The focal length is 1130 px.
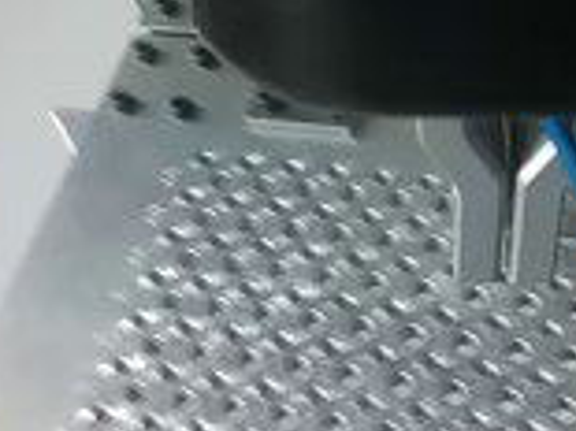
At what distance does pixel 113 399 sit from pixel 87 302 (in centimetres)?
4.7

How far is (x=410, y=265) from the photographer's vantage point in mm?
442

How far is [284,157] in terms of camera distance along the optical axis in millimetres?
485

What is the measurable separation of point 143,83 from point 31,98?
3.477ft

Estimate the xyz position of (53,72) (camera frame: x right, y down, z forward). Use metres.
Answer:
(-0.313, -0.193, 1.569)

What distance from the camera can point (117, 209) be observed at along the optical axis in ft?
1.61

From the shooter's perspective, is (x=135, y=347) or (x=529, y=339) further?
(x=135, y=347)

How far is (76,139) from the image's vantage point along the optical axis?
53.2cm

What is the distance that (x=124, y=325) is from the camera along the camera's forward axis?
45.8cm

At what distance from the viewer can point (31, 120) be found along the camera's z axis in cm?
152.7

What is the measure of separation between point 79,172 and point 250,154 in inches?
3.03

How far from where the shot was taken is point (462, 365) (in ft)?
1.34

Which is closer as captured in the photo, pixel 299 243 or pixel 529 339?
pixel 529 339

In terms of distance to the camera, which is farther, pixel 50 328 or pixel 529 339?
pixel 50 328

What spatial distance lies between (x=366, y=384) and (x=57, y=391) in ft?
0.40

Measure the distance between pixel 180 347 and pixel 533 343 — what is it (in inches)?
5.36

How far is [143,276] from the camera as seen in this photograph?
0.47 meters

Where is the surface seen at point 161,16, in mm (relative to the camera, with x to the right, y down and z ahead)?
(-60, -96, 553)

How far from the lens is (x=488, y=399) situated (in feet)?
1.31

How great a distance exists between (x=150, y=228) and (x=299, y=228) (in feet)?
0.21

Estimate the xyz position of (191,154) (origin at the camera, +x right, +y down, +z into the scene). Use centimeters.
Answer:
(-4.2, -2.7, 49.9)
